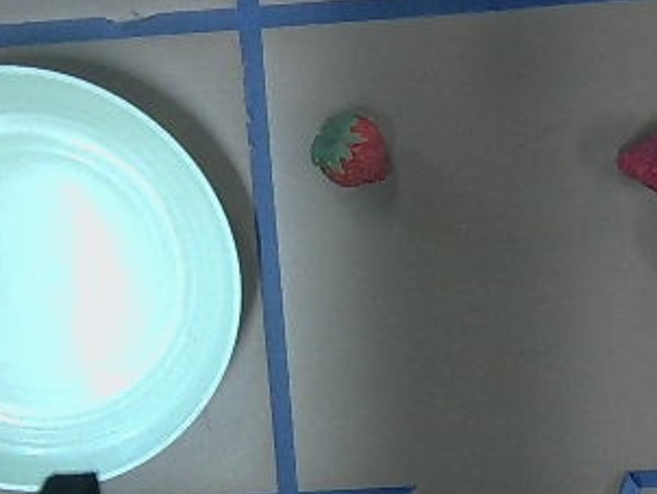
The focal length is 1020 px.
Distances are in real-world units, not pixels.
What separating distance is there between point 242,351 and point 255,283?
0.112 ft

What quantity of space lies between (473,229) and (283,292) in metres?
0.093

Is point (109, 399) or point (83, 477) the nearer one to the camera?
point (83, 477)

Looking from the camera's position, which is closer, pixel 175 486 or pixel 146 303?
pixel 146 303

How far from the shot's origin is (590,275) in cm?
47.6

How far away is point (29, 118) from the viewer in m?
0.451

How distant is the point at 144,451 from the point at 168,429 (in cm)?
1.6

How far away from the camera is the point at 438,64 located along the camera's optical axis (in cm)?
45.1

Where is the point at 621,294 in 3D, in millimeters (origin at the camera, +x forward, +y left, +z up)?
(478, -137, -23)

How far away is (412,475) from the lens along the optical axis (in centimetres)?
50.2

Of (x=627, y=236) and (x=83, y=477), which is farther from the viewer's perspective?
(x=627, y=236)

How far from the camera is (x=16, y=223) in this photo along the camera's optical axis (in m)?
0.466

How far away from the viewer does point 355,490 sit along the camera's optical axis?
1.656 ft

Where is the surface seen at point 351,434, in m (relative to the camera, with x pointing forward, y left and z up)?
(0.497, -0.011, -0.091)

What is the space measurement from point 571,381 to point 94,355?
0.227 meters

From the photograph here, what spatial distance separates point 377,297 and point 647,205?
131mm

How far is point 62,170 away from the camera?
0.460 metres

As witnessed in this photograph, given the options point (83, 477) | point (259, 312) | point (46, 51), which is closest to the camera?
point (83, 477)

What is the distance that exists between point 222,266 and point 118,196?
0.186 ft

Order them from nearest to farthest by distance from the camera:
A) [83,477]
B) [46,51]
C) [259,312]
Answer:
[83,477] < [46,51] < [259,312]

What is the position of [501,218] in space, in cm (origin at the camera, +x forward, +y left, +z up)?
(46.9, -8.0, 1.3)

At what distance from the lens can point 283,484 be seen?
0.504 m

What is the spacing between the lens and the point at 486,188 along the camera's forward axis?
46.6cm
